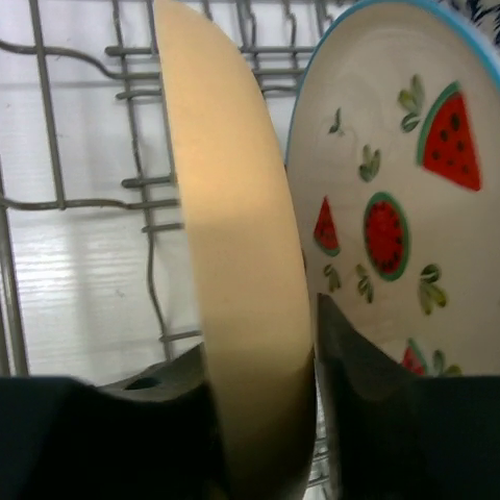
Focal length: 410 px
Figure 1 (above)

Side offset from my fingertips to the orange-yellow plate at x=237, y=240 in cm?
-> left by 0.9 centimeters
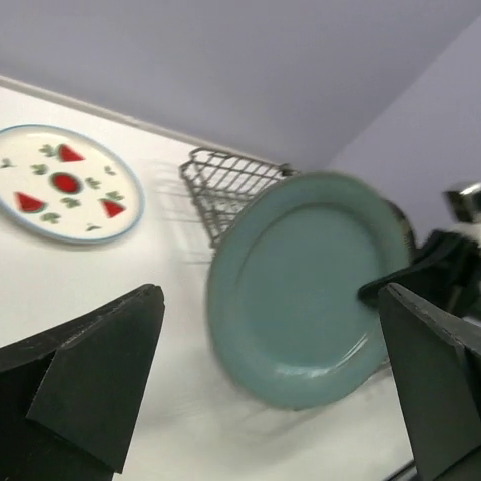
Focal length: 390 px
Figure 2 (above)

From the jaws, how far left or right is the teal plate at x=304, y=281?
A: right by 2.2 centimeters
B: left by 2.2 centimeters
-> A
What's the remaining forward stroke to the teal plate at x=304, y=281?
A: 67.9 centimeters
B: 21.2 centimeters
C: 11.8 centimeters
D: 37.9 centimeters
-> C
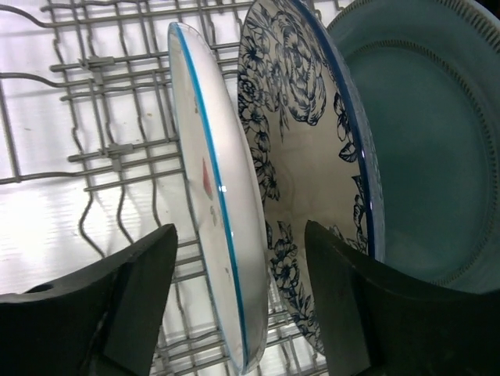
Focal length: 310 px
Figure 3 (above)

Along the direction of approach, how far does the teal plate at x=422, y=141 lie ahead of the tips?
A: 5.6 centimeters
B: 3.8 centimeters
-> A
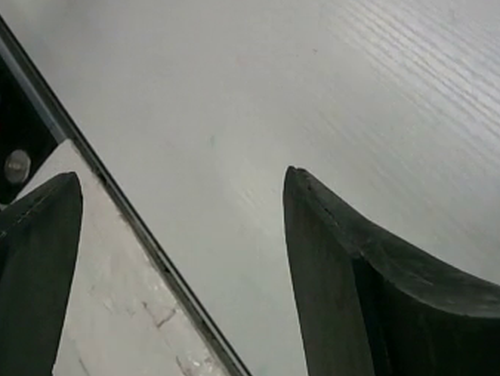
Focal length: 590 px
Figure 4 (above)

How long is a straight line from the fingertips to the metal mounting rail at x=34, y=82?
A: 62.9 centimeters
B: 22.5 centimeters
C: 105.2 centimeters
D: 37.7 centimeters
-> D
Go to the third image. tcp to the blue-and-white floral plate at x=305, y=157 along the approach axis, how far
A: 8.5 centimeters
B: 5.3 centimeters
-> B
